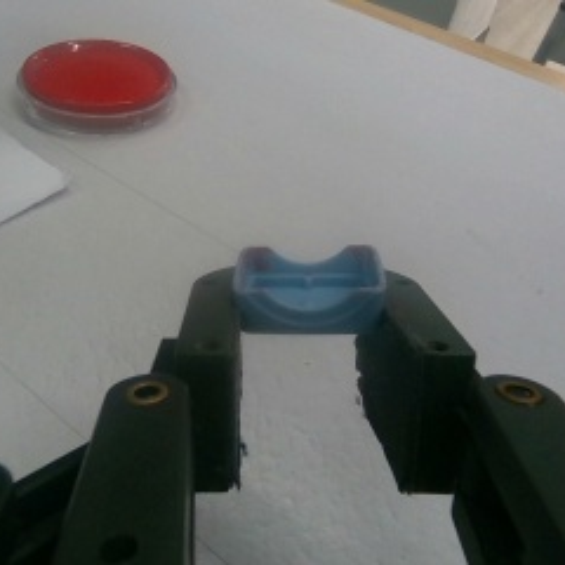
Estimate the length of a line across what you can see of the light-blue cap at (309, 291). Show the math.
Physical size ≈ 1.1 cm
Opposite edges: (309, 264), (309, 333)
Apparent size = 333 − 264 = 69 px
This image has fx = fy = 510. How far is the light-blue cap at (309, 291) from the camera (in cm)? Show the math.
Depth = focal length × physical size ÷ apparent size = 510 × 1.1 ÷ 69 = 8.1 cm
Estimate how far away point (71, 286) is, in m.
0.18
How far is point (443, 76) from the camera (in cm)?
34.9
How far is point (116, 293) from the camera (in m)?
0.18
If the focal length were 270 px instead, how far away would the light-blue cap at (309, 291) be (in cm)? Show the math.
Depth = focal length × physical size ÷ apparent size = 270 × 1.1 ÷ 69 = 4.3 cm
